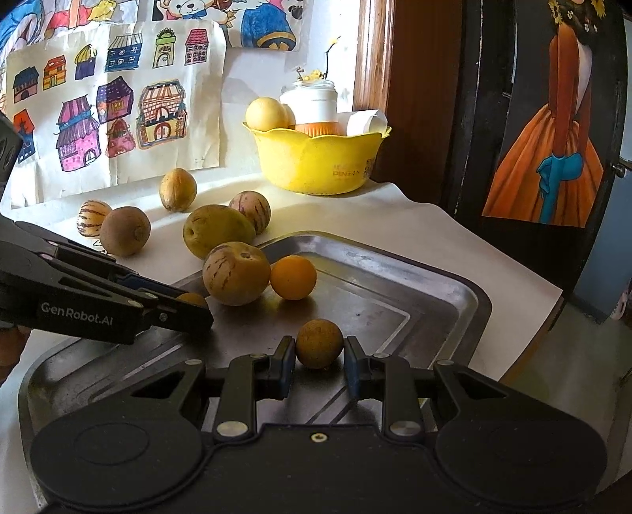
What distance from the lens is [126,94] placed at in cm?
30.3

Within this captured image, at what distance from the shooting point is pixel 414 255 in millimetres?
291

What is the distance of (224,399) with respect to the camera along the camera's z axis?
0.067 meters

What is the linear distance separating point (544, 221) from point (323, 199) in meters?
0.736

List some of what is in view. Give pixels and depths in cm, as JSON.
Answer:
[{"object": "tray", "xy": [435, 285], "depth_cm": 21.5}]

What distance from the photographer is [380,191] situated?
16.99 inches

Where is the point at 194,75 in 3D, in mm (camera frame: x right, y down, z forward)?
(-189, -300, 348)

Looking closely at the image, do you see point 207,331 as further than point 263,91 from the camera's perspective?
No

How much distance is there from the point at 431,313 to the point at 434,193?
482mm

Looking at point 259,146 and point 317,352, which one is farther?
point 259,146

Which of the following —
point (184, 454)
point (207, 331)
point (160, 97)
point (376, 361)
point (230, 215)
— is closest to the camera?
point (184, 454)

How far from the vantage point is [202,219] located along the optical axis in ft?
0.758

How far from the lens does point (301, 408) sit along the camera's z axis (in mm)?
139

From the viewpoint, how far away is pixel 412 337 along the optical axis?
0.179m

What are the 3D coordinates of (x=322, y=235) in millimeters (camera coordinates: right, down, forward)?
(3, -36, 284)

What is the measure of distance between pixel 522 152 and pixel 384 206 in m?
0.491

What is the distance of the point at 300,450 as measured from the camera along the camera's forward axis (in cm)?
5.0

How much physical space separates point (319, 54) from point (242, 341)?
1.631 feet
